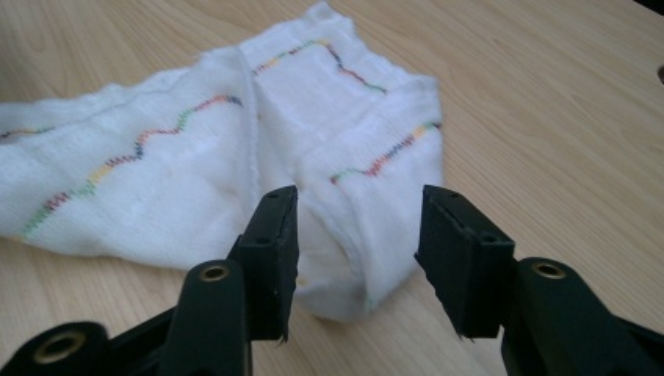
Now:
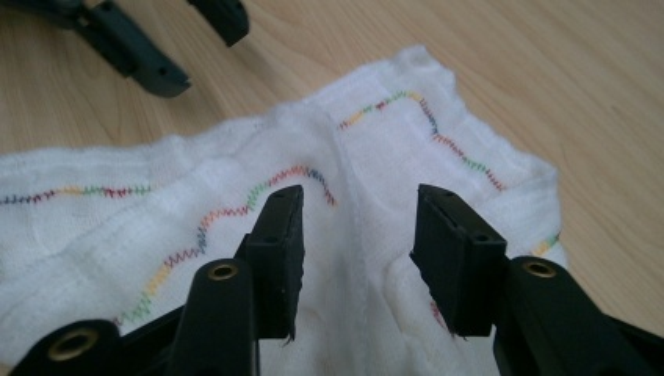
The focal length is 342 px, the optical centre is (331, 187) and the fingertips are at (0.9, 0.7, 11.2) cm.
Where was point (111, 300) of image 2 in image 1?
[59, 179]
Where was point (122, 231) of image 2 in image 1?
[67, 137]
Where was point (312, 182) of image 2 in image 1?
[232, 105]
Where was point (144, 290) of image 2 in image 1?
[89, 179]
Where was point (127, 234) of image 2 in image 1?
[71, 139]
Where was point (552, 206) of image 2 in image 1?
[432, 103]
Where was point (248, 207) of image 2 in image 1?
[179, 128]
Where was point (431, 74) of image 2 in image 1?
[334, 24]
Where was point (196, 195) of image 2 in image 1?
[131, 117]
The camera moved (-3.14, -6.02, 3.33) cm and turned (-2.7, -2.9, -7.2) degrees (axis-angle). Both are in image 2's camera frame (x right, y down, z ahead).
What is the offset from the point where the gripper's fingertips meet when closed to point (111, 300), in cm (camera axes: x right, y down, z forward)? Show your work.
In image 1: (59, 179)
Lens distortion: small
With the camera's turn undone = (59, 179) rotated by (2.7, 2.9, 7.2) degrees = (89, 132)
Parallax in y = 132 - 300 = -168 px
Pixels from centre = 132 - 187 = -55 px
Depth = (focal length * move down - pixels from centre * move ahead) / parallax = (342 * (-6.02) - (-55) * 3.33) / (-168) = (-2058.84 - (-183.15)) / (-168) = -1875.69 / (-168) = 11.2 cm
Right of the camera = (x - centre x) * depth / focal length = (111 - 331) * 11.2 / 342 = -7.2 cm
Down from the camera = (y - centre y) * depth / focal length = (300 - 187) * 11.2 / 342 = 3.7 cm
From the fingertips = (right, down, depth) - fingertips = (-7.2, 3.7, 11.2) - (0.9, 0.7, 11.2) = (-8.1, 3.0, 0.0) cm
Between the fingers? no
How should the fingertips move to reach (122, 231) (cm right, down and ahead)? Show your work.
In image 1: (67, 137)
Lens distortion: small
With the camera's turn undone = (67, 137) rotated by (2.7, 2.9, 7.2) degrees = (100, 92)
Parallax in y = 92 - 231 = -139 px
Pixels from centre = 92 - 187 = -95 px
Depth = (focal length * move down - pixels from centre * move ahead) / parallax = (342 * (-6.02) - (-95) * 3.33) / (-139) = (-2058.84 - (-316.35)) / (-139) = -1742.49 / (-139) = 12.5 cm
Right of the camera = (x - centre x) * depth / focal length = (122 - 331) * 12.5 / 342 = -7.6 cm
Down from the camera = (y - centre y) * depth / focal length = (231 - 187) * 12.5 / 342 = 1.6 cm
From the fingertips = (right, down, depth) - fingertips = (-7.6, 1.6, 12.5) - (0.9, 0.7, 11.2) = (-8.5, 0.9, 1.3) cm
Between the fingers? no
